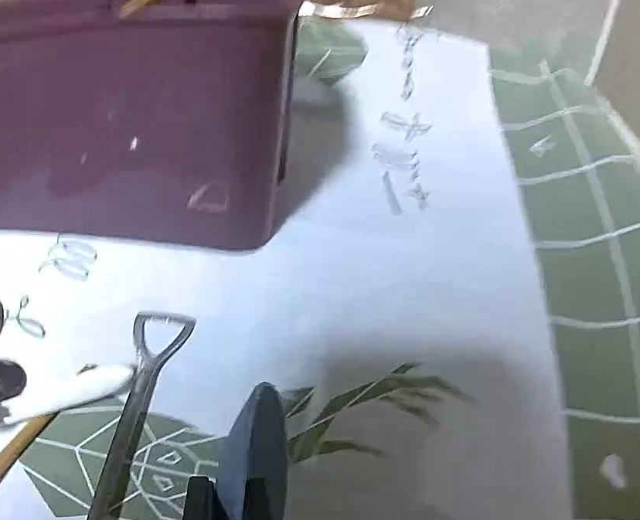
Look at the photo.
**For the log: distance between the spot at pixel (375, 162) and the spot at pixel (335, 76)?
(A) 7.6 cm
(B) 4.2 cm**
(A) 7.6 cm

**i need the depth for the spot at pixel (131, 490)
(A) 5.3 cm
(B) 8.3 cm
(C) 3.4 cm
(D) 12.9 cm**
(D) 12.9 cm

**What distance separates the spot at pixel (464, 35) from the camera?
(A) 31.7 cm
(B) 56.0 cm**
(A) 31.7 cm

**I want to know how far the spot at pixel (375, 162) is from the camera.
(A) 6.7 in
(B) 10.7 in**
(B) 10.7 in

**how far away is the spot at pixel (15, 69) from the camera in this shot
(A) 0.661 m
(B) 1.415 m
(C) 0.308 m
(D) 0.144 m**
(D) 0.144 m

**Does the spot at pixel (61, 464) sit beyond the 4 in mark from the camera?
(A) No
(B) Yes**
(B) Yes

